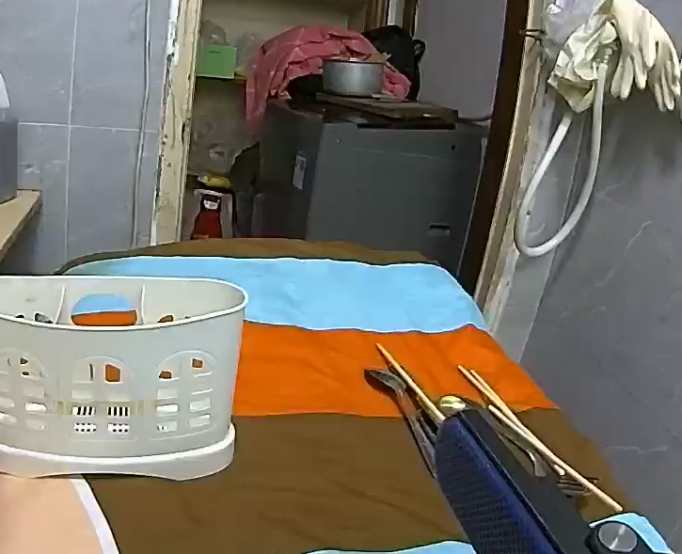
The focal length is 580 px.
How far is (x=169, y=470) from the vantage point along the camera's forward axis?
1.205 feet

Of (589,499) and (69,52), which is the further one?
(69,52)

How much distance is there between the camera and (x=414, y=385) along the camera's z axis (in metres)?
0.541

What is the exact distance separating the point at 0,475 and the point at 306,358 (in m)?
0.306

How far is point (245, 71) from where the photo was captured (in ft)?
6.955

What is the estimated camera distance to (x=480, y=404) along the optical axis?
54.0 cm

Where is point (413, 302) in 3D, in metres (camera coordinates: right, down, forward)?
(0.090, 0.031, 0.713)

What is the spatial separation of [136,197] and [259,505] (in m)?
0.724

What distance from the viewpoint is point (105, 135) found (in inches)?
35.24

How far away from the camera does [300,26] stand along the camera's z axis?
1.957m

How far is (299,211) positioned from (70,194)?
0.683 meters

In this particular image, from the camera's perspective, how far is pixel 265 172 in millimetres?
1777

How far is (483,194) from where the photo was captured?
128.4 centimetres

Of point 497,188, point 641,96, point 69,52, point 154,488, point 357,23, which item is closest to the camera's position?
point 154,488

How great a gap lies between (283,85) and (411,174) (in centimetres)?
70.0

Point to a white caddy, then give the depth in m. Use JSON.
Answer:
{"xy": [102, 379], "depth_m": 0.323}

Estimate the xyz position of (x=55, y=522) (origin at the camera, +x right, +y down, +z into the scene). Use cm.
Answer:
(-16.7, 15.6, 30.3)

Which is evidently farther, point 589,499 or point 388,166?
point 388,166
